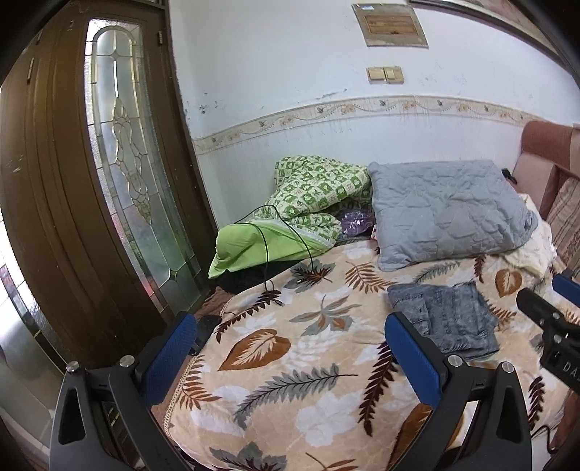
So how far away from us is the surface at x=314, y=326 in this picture? roughly 19.5 inches
What is the distance between the camera and the surface at x=121, y=308? roughly 24.6 inches
The surface at x=417, y=257 — depth? roughly 23.7 inches
From the camera's point of view, is the surface at x=452, y=361 more than 1 inch away? True or false? true
If I'm looking through this camera, how far away is the surface at x=335, y=283? roughly 24.7 inches
quick check: the surface at x=305, y=165 or the surface at x=100, y=205 closer to cam? the surface at x=100, y=205
